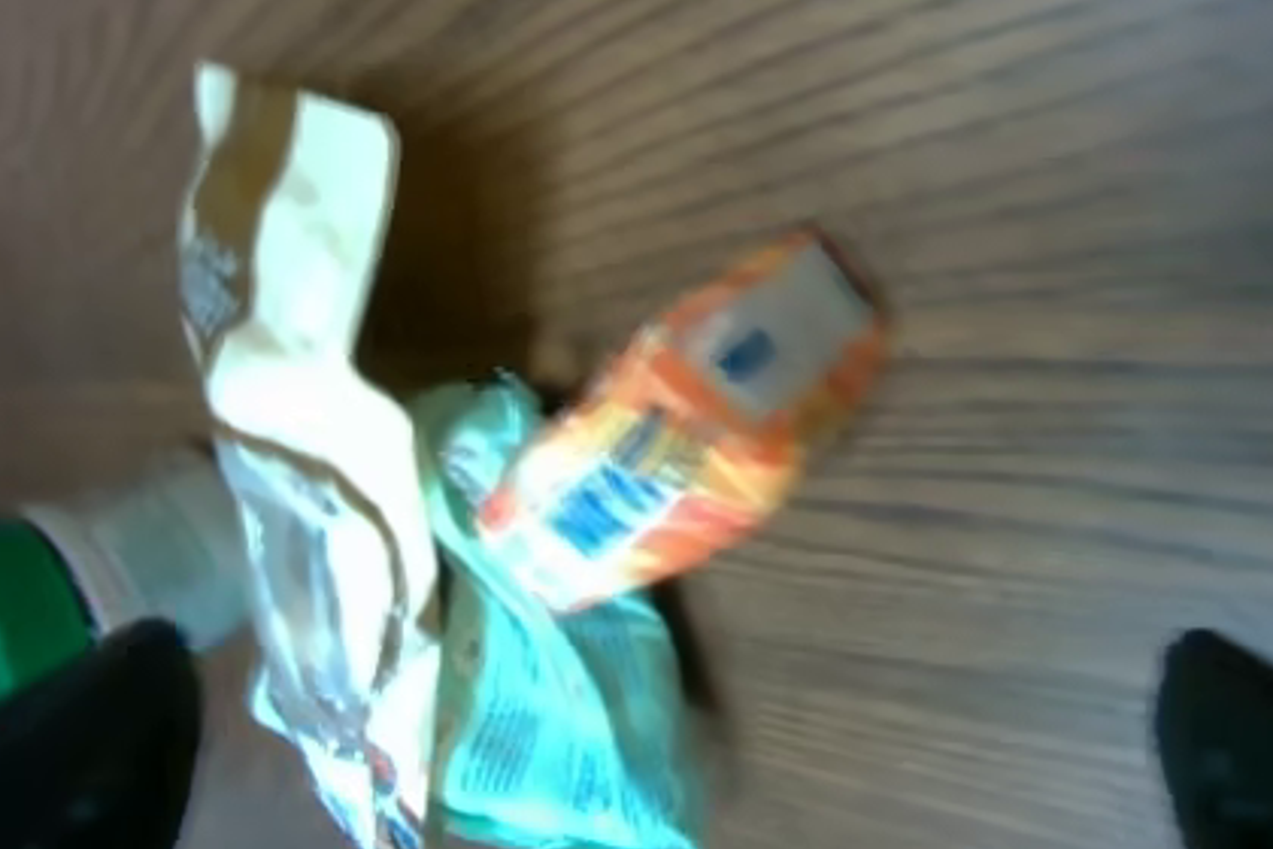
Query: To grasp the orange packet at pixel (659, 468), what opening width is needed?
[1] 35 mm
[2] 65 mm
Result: [1] 35 mm
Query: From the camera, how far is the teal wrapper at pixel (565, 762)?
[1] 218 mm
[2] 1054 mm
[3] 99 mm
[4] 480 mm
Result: [1] 218 mm
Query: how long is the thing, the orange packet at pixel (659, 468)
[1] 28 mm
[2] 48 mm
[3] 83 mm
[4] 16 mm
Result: [3] 83 mm
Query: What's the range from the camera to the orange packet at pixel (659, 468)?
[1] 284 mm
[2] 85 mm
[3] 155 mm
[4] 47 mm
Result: [3] 155 mm
